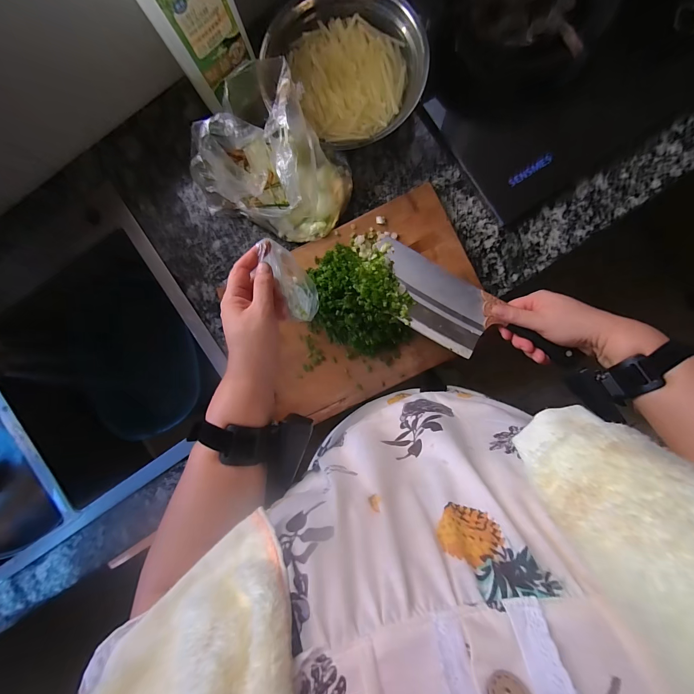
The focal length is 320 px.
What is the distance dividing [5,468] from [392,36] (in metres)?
1.018

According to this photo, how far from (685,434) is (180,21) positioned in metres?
0.685

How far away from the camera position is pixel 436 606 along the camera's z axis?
0.471 ft

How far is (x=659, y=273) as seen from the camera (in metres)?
1.237

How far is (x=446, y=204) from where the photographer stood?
495 mm

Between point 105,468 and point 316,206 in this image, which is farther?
point 105,468

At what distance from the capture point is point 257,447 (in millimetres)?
308

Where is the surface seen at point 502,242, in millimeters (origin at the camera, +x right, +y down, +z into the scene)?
(241, -162, 492)

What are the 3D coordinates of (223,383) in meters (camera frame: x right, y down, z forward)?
(-0.122, 0.036, 0.313)

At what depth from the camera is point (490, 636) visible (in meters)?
0.129

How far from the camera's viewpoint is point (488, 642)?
0.128 m

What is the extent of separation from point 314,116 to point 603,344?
47.9 cm

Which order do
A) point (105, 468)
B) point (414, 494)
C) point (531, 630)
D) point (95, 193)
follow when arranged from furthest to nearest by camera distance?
point (105, 468) → point (95, 193) → point (414, 494) → point (531, 630)

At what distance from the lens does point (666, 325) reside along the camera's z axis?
1.278 m

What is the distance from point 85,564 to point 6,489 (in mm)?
256

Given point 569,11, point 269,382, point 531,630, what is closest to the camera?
point 531,630

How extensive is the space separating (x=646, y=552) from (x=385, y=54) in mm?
607

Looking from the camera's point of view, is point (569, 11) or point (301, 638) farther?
point (569, 11)

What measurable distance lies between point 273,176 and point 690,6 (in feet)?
2.023

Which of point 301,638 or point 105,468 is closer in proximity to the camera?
point 301,638

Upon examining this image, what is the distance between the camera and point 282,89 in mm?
371

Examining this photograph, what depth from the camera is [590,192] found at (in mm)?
485

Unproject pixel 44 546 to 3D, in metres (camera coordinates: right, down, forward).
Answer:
(-0.518, 0.341, 0.542)
